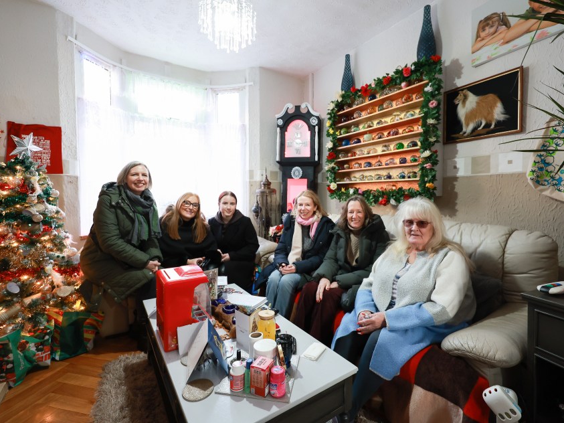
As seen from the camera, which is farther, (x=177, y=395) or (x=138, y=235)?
(x=138, y=235)

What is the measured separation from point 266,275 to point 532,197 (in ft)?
6.69

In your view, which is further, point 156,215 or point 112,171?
point 112,171

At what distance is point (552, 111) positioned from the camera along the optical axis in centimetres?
176

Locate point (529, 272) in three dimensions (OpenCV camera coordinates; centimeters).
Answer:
(131, 32, 145)

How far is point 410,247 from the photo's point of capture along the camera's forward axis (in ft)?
5.15

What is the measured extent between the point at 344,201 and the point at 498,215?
149cm

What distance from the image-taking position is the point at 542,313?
1.06 meters

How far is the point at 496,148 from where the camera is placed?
2.02 meters

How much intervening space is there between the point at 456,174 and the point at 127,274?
273 centimetres

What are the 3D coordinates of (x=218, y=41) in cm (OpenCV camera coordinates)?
(-70, -187, 301)

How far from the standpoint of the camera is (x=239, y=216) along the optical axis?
8.97 ft

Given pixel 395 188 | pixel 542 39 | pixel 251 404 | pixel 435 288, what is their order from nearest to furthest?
pixel 251 404 < pixel 435 288 < pixel 542 39 < pixel 395 188

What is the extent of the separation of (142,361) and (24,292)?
0.93m

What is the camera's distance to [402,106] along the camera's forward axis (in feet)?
8.18

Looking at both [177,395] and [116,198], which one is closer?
[177,395]

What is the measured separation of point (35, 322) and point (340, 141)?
3.16 meters

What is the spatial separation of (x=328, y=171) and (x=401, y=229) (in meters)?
1.79

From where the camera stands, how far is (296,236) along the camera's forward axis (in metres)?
2.42

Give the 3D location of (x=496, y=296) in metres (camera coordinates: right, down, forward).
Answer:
(1.16, 0.46, 1.48)

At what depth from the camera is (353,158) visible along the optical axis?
3.01 metres

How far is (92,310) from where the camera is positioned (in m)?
2.05

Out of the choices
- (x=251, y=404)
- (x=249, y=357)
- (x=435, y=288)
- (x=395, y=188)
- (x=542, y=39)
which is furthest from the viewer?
(x=395, y=188)
